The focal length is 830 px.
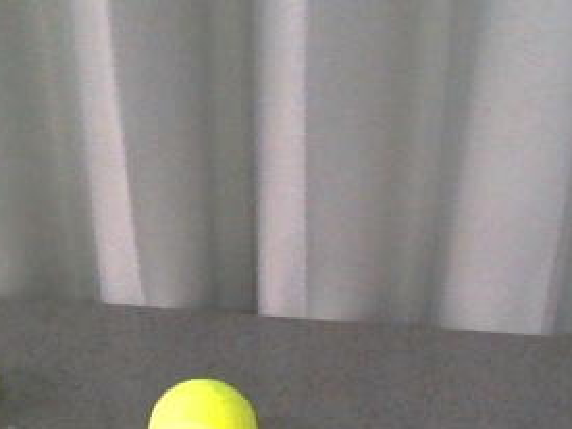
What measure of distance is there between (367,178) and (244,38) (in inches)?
5.55

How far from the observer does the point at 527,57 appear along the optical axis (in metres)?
0.61

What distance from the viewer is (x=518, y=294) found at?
0.69 meters

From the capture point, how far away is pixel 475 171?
2.137 ft

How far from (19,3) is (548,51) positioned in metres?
0.40

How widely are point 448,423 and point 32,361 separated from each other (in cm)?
32.2

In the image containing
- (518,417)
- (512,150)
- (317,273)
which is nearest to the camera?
(518,417)

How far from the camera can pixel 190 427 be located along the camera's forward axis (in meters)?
0.48

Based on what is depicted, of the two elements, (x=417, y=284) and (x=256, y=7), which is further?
(x=417, y=284)

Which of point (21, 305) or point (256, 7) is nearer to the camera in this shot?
point (256, 7)

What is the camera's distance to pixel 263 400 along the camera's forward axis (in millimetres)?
595

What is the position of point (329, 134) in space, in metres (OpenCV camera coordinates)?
(0.033, -0.059, 0.641)

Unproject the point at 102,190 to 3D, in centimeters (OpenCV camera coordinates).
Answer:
(-14.9, -1.8, 68.3)

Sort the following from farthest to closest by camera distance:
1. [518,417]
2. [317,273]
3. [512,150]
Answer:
[317,273] → [512,150] → [518,417]

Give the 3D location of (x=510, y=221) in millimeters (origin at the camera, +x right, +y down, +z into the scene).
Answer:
(179, 7, 663)

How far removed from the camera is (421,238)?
69.2 cm

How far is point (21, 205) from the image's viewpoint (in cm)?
72.8

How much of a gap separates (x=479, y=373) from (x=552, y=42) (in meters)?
0.25

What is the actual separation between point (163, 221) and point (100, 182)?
0.06m

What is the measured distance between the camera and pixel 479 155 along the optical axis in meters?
0.65

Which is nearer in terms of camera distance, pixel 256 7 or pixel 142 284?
pixel 256 7

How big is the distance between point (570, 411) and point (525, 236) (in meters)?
0.15

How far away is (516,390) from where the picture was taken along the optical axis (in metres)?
0.61
